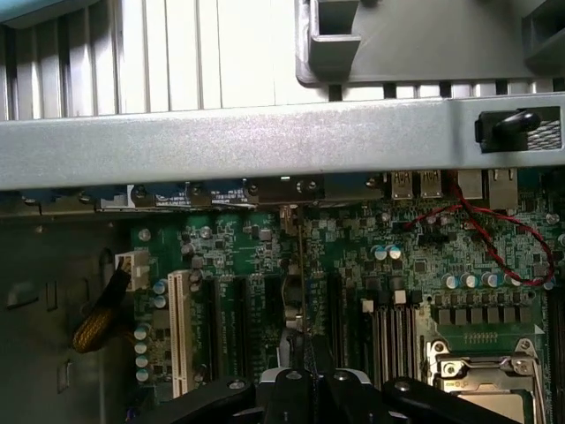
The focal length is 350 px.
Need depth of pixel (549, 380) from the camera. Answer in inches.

The camera is 8.9 inches from pixel (549, 380).

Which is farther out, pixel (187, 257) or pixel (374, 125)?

Pixel (187, 257), it's more distant.

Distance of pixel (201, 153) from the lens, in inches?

The camera is 3.2 inches from pixel (201, 153).

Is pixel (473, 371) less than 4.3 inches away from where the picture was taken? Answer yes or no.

No

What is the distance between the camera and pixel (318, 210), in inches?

9.1 inches from the camera.

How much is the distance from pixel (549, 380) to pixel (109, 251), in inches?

Roughly 11.8 inches.

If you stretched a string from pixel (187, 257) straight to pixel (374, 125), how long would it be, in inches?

7.2 inches

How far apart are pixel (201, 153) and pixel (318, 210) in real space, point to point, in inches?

Straight line: 6.2 inches.

